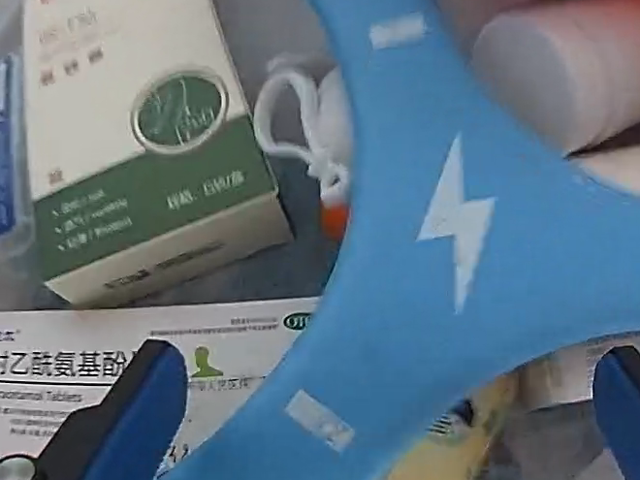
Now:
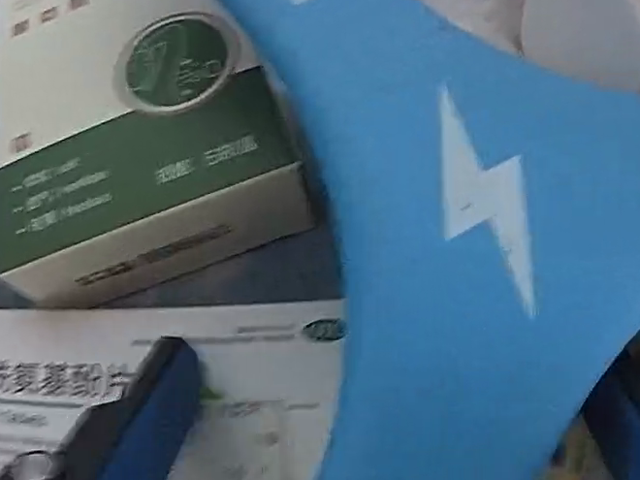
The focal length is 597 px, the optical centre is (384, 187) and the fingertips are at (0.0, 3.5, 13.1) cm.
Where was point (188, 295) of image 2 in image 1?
[194, 295]
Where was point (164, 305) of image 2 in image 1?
[175, 304]
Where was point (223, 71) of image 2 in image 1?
[217, 118]
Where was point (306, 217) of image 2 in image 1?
[286, 233]
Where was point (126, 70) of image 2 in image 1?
[138, 116]
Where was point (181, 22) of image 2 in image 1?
[183, 77]
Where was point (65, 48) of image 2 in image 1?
[86, 96]
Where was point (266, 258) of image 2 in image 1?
[253, 265]
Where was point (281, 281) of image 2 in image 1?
[265, 284]
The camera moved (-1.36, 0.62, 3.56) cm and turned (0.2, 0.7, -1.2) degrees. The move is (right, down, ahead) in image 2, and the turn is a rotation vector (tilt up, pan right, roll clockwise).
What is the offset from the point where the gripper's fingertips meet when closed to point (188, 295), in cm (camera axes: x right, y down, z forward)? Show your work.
In image 1: (194, 295)
Lens distortion: small
With the camera's turn undone = (194, 295) rotated by (-0.2, -0.7, 1.2) degrees = (184, 293)
Parallax in x = 184 - 188 = -4 px, too small to triangulate
Depth ≈ 14.2 cm
Right of the camera ≈ -4.9 cm
Down from the camera ≈ 2.7 cm
Offset = (right, down, depth) - fingertips = (-4.9, 2.7, 14.2) - (0.0, 3.5, 13.1) = (-4.9, -0.8, 1.1) cm
Between the fingers? maybe
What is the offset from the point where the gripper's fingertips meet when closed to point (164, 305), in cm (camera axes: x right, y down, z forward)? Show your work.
In image 1: (175, 304)
Lens distortion: too large to triangulate
Depth ≈ 14.0 cm
Right of the camera ≈ -5.5 cm
Down from the camera ≈ 3.0 cm
Offset = (right, down, depth) - fingertips = (-5.5, 3.0, 14.0) - (0.0, 3.5, 13.1) = (-5.5, -0.5, 0.9) cm
Between the fingers? no
